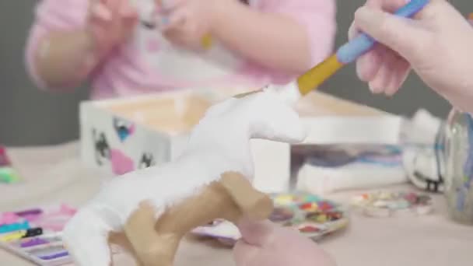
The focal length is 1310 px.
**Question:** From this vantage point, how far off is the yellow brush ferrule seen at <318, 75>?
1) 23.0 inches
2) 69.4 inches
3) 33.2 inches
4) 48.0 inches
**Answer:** 4

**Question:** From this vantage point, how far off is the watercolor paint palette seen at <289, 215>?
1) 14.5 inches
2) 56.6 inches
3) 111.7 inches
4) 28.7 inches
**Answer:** 2

